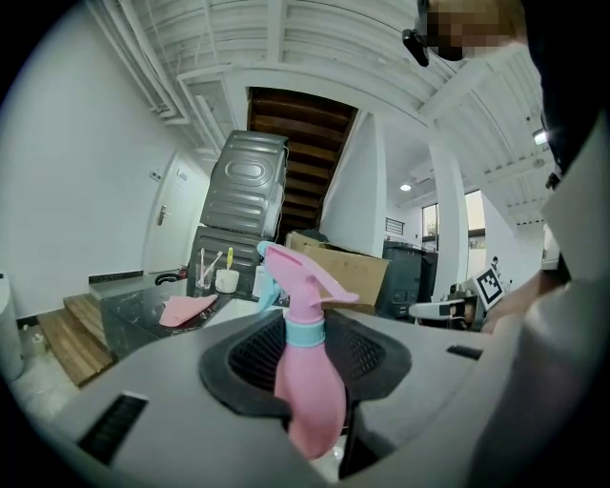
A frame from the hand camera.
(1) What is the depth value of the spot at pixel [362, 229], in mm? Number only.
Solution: 1210
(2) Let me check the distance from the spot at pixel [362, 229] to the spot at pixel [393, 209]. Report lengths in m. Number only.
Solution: 6.323
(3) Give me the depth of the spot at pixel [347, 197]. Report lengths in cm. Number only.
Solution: 167.4
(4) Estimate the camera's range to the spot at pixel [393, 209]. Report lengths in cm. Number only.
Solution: 611.6
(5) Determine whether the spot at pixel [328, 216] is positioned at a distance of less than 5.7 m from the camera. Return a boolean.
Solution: true
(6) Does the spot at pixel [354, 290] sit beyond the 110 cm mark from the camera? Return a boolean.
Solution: false
